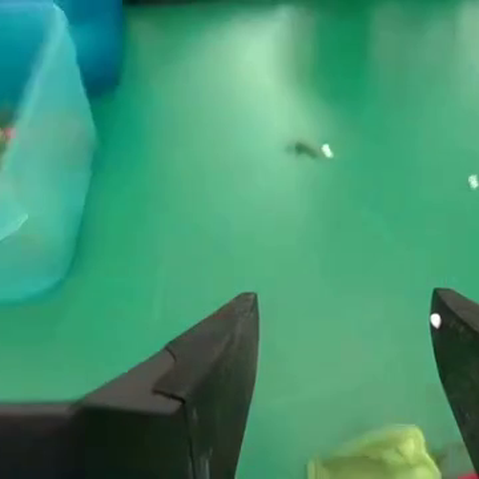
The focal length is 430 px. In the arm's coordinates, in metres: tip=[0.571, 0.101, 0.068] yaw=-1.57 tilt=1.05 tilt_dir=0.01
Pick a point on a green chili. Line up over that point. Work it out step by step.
Green chili: at (371, 451)
Going straight down, the gripper lands at: (329, 401)
Gap right in the image ≈ 0.012 m
Gap up in the image ≈ -0.020 m
Image right, in the arm's axes = (cos(yaw), sin(yaw)) = (cos(-1.57), sin(-1.57)) = (0.001, -1.000)
Image up, in the arm's axes = (-sin(yaw), cos(yaw)) = (1.000, 0.001)
Move = gap right · image right + gap up · image up = 0.012 · (0.001, -1.000) + (-0.020) · (1.000, 0.001) = (-0.020, -0.012) m
Goal = tip + move = (0.571, 0.101) + (-0.020, -0.012) = (0.551, 0.089) m
Length of the move = √((-0.020)² + (-0.012)²) = 0.023 m
Lined up before moving (within 0.02 m)? 0.023 ≥ 0.02, so no
